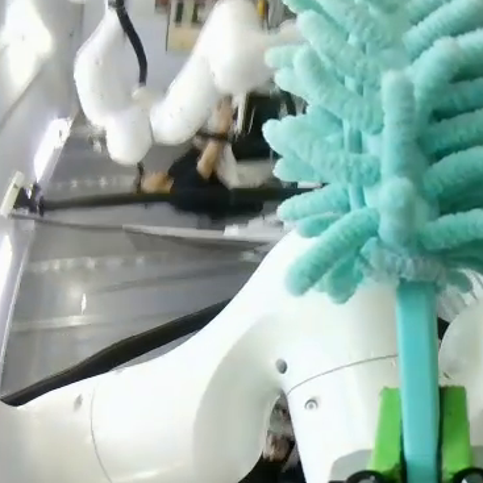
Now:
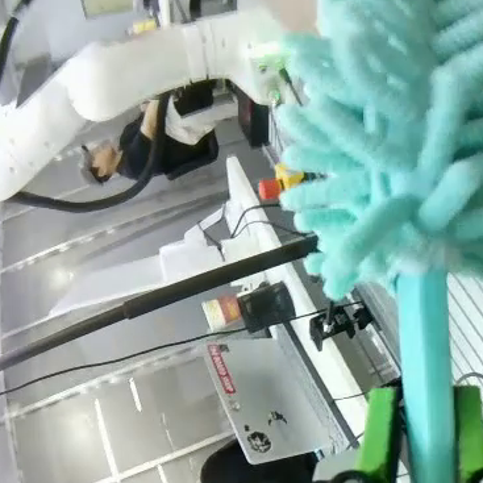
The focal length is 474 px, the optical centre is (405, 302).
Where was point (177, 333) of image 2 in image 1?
hidden
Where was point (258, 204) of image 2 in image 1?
hidden
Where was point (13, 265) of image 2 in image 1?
[39, 263]
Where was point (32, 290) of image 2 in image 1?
[49, 298]
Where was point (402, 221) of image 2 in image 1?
moved
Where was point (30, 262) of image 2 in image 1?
[55, 267]
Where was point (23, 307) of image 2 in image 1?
[39, 305]
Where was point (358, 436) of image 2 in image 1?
hidden
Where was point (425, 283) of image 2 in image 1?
moved
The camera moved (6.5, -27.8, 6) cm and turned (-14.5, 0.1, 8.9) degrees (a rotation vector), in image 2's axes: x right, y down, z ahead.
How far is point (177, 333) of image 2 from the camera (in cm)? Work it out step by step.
In image 1: hidden, so can't triangulate
Estimated depth ≈ 294.0 cm
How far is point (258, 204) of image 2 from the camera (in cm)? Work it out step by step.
In image 1: hidden, so can't triangulate
Estimated depth ≈ 94.5 cm
